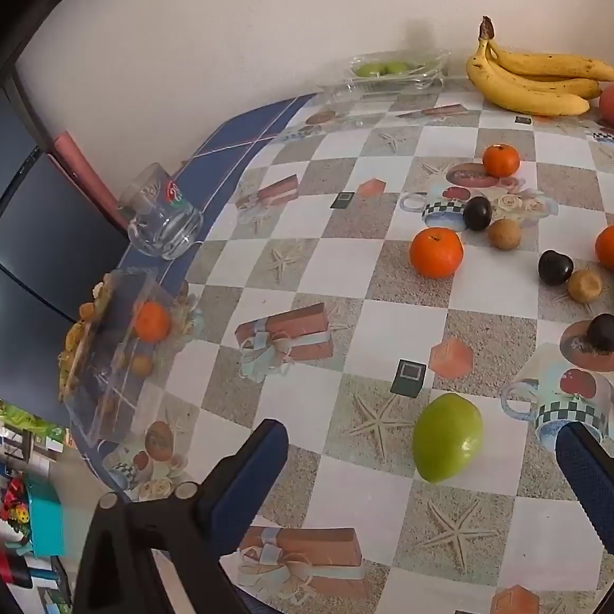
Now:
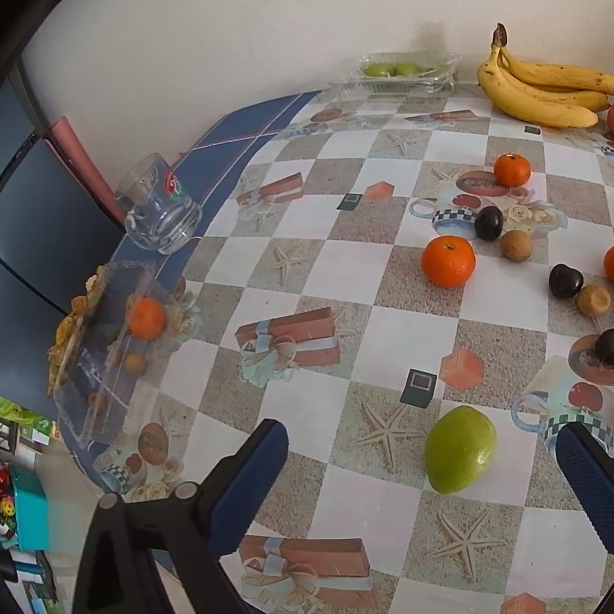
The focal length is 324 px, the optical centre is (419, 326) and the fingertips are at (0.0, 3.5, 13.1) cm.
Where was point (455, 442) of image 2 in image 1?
[441, 429]
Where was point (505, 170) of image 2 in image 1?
[494, 161]
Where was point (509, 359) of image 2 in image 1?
[498, 347]
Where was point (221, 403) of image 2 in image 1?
[222, 400]
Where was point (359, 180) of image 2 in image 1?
[351, 179]
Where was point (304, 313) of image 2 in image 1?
[299, 309]
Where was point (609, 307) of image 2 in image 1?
[601, 292]
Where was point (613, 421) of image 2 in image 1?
[607, 408]
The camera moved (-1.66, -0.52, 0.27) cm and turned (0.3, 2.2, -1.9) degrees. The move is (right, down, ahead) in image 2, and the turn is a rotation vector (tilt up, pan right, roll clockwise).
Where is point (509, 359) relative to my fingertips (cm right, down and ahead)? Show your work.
Match in image 1: (498, 347)
Lens distortion: small
With the camera's turn undone = (498, 347) rotated by (-0.3, -2.2, 1.9) degrees = (484, 351)
Disparity in x = 484 − 509 = -25 px
Pixels from centre = 484 − 419 = 65 px
Depth = (focal length × move right − pixels from centre × move ahead) ÷ disparity = (324 × (-1.66) − 65 × 0.27) ÷ (-25) = (-537.84 − 17.55) ÷ (-25) = -555.39 ÷ (-25) = 22.2 cm
Right of the camera ≈ 6.4 cm
Down from the camera ≈ 2.3 cm
Offset = (right, down, depth) − fingertips = (6.4, 2.3, 22.2) − (0.0, 3.5, 13.1) = (6.4, -1.2, 9.1) cm
Would the fingertips close on that exact spot? no
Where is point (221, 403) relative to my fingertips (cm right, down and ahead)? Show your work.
Match in image 1: (222, 400)
Lens distortion: too large to triangulate
Depth by eye ≈ 22.1 cm
Right of the camera ≈ -16.0 cm
Down from the camera ≈ 6.2 cm
Offset = (right, down, depth) − fingertips = (-16.0, 6.2, 22.1) − (0.0, 3.5, 13.1) = (-16.0, 2.7, 9.0) cm
Would the fingertips close on that exact spot? no
